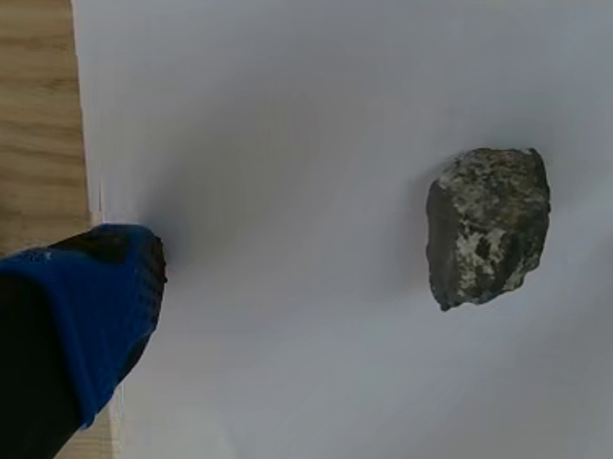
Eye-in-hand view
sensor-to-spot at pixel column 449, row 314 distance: 5.1 inches
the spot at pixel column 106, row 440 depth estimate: 5.6 inches
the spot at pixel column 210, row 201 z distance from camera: 4.7 inches
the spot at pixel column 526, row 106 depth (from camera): 4.4 inches
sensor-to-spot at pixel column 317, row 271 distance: 4.9 inches
